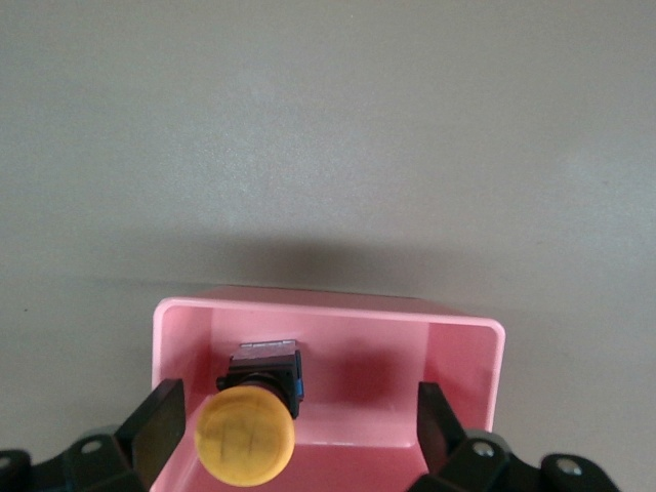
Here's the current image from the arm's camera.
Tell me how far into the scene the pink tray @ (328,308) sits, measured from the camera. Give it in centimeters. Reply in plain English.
The z-distance from the camera to the pink tray @ (328,308) is 16.4 cm.
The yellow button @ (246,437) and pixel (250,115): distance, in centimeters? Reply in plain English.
The estimated distance from pixel (250,115) to the yellow button @ (246,437) is 16.0 cm.
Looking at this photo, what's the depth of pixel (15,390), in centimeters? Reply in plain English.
The depth of pixel (15,390) is 21.9 cm.
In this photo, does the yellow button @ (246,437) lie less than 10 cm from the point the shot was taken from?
No
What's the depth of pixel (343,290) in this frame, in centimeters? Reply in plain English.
From where the picture was taken, pixel (343,290) is about 23.1 cm away.
